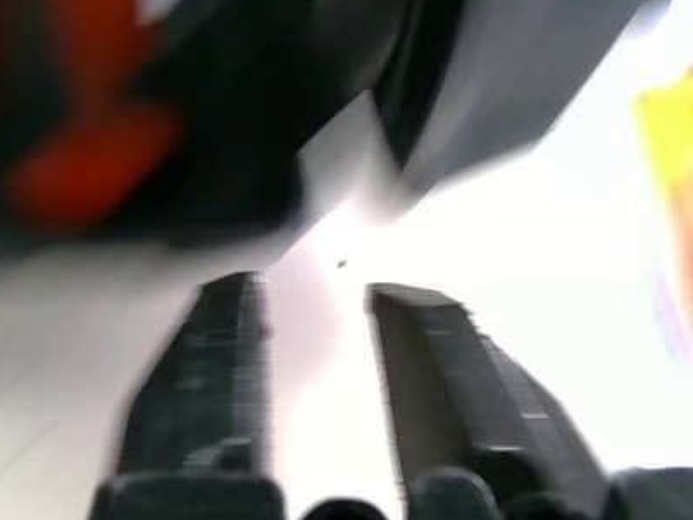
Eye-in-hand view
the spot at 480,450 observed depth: 7.0 cm
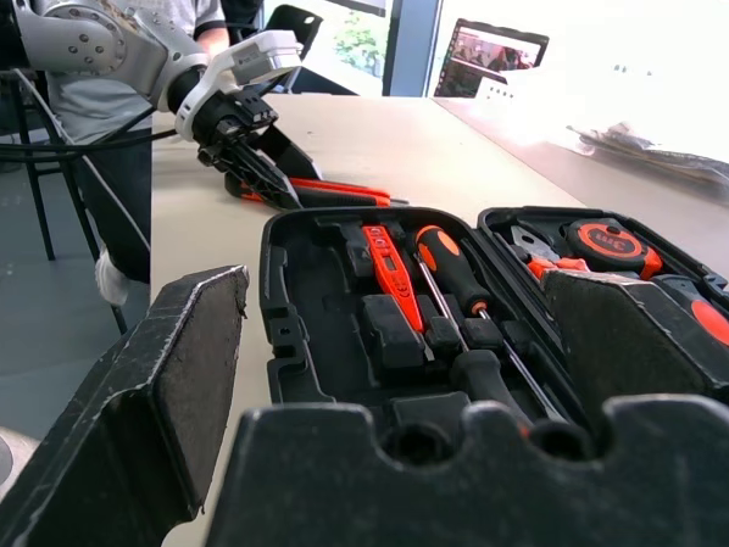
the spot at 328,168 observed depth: 49.8 cm
